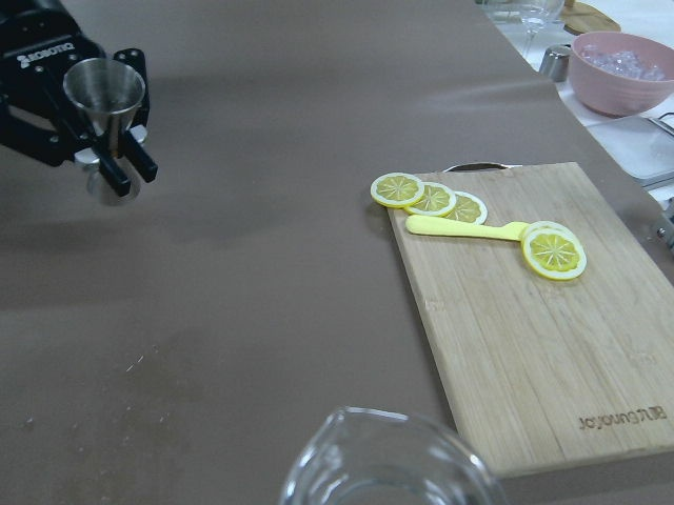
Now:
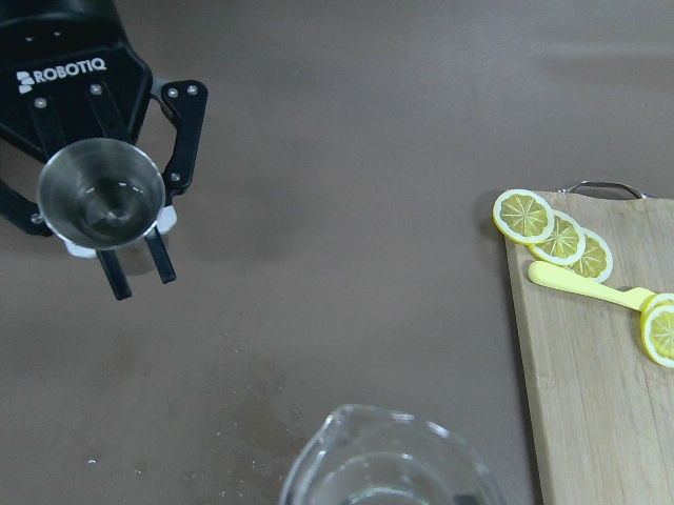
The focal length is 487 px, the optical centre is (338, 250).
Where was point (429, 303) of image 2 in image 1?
[320, 266]
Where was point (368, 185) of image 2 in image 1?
[262, 194]
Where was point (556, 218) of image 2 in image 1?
[427, 186]
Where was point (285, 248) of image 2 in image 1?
[186, 243]
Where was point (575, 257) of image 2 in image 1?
[447, 208]
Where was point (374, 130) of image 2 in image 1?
[268, 160]
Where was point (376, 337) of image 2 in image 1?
[269, 296]
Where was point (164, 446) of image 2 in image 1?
[54, 403]
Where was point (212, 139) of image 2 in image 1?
hidden
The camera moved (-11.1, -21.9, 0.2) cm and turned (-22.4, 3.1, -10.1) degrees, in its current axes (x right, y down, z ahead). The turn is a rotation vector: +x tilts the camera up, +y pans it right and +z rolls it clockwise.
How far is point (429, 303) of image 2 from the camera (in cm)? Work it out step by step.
In image 1: (320, 266)
Lens distortion: small
With the camera's turn undone = (320, 266) rotated by (22.4, -3.1, 10.1) degrees = (306, 62)
Shift in y = 62 - 303 = -241 px
Pixels from centre = 62 - 250 = -188 px
Depth = (focal length * move down - pixels from centre * move ahead) / shift = (487 * (-21.9) - (-188) * 0.2) / (-241) = (-10665.3 - (-37.6)) / (-241) = -10627.7 / (-241) = 44.1 cm
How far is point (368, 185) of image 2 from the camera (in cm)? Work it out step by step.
In image 1: (262, 194)
Lens distortion: small
With the camera's turn undone = (262, 194) rotated by (22.4, -3.1, 10.1) degrees = (253, -38)
Shift in y = -38 - 185 = -223 px
Pixels from centre = -38 - 250 = -288 px
Depth = (focal length * move down - pixels from centre * move ahead) / shift = (487 * (-21.9) - (-288) * 0.2) / (-223) = (-10665.3 - (-57.6)) / (-223) = -10607.7 / (-223) = 47.6 cm
